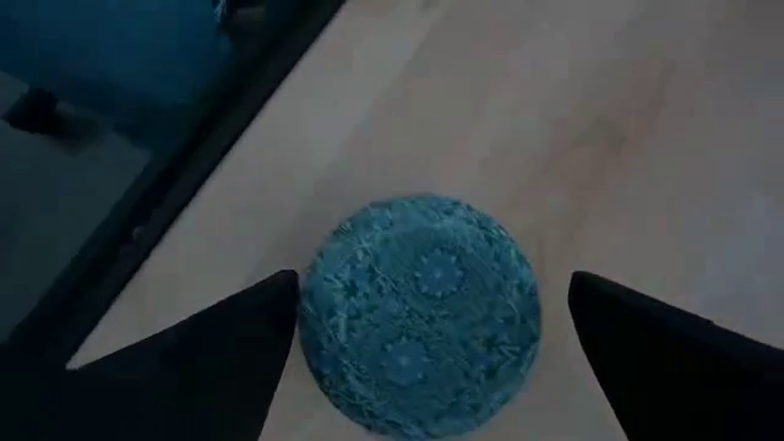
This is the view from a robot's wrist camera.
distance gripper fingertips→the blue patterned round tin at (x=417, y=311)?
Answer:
approx. 1.6 cm
